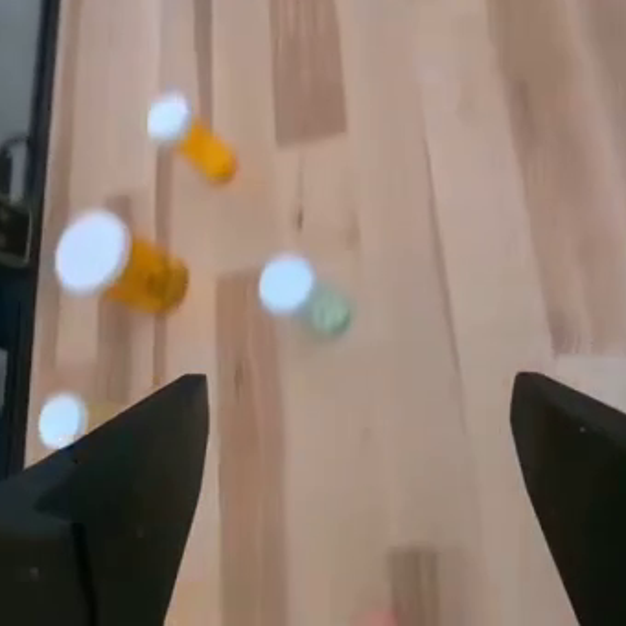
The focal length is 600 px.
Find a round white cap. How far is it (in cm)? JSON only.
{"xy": [63, 413], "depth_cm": 30.2}
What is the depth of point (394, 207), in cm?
32.7
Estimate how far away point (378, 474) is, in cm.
29.2
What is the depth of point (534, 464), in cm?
10.4
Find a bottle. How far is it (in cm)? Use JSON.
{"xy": [113, 264], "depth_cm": 31.5}
